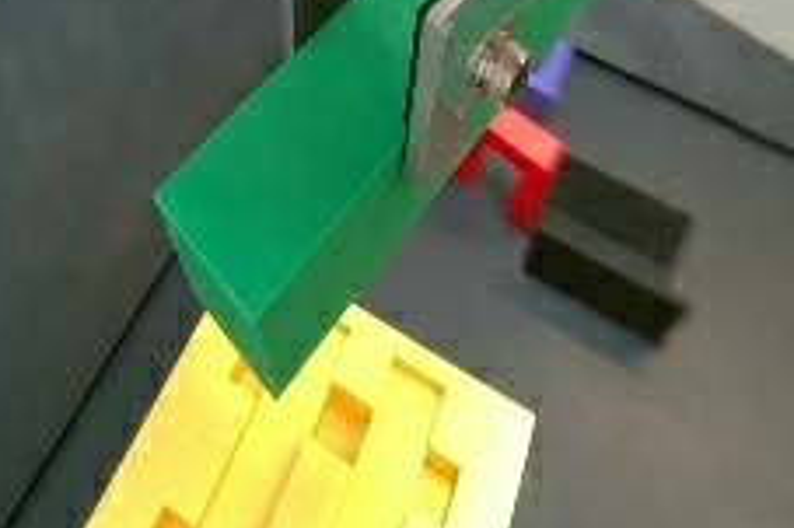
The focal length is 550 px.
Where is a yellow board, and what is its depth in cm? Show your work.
Location: (369, 501)
Endpoints: (117, 477), (519, 477)
Size in pixels = 519 - 117 = 402 px
True size ≈ 25.4 cm
Depth = focal length × true size / size in pixels = 550 × 25.4 / 402 = 34.8 cm
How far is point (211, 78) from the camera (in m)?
0.509
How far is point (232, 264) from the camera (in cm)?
13.5
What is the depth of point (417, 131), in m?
0.141
